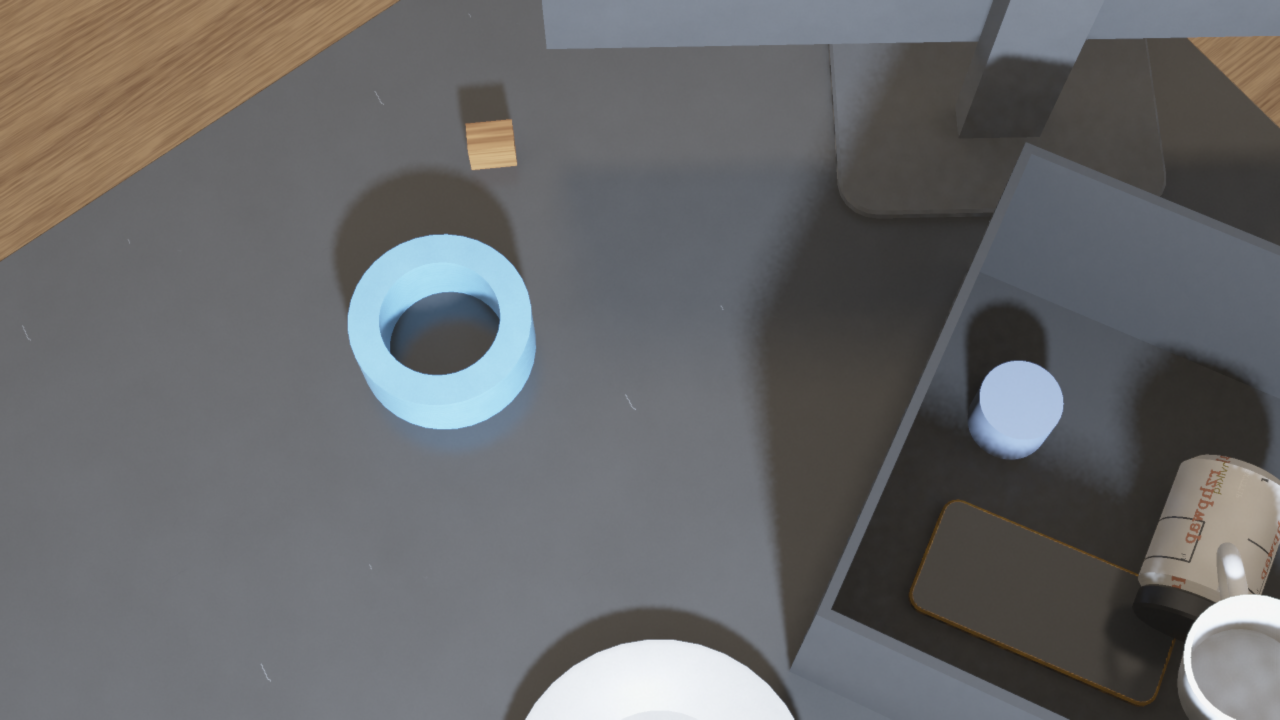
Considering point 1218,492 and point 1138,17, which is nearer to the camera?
point 1218,492

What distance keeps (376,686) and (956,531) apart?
368 millimetres

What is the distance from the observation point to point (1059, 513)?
3.449 ft

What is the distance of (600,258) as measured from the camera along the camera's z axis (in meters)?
1.115

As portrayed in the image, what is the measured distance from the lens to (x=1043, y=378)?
3.405 feet

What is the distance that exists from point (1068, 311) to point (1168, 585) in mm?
207

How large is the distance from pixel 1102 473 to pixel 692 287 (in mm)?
288

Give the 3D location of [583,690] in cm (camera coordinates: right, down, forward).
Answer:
(-3.4, 19.7, 100.0)

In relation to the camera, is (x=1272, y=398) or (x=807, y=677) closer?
(x=807, y=677)

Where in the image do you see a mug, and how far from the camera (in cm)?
[1233, 652], 94.7 cm

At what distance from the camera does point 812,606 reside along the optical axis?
1.034 m

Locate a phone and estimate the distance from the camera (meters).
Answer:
(1040, 602), 1.023 meters

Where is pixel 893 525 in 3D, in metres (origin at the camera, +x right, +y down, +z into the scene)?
(0.158, 0.103, 1.049)

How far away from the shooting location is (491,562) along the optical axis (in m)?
1.044

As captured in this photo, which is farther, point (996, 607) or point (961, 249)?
point (961, 249)

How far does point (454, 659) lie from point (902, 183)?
1.405 ft

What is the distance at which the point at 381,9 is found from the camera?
1.947 metres

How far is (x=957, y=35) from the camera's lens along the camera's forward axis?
3.477 ft

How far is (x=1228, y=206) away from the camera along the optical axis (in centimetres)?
112.7
